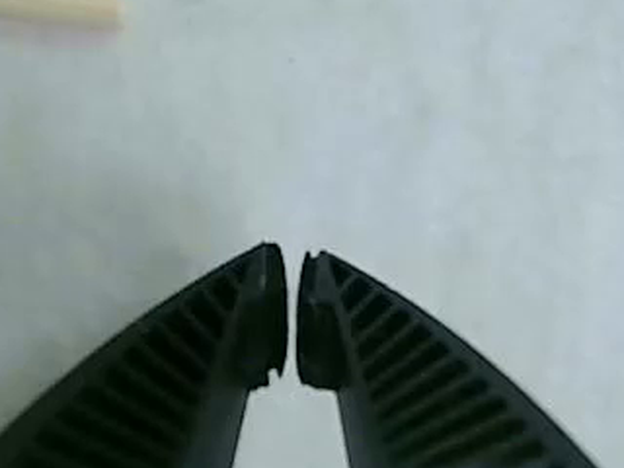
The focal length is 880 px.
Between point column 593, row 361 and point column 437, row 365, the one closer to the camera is point column 437, row 365.
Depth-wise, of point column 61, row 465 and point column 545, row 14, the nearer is point column 61, row 465.
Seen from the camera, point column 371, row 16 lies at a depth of one hundred eighty-eight millimetres.
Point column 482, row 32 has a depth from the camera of one hundred ninety-eight millimetres.
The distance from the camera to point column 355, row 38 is one hundred eighty-eight millimetres.
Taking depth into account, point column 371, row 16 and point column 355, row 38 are six millimetres apart.
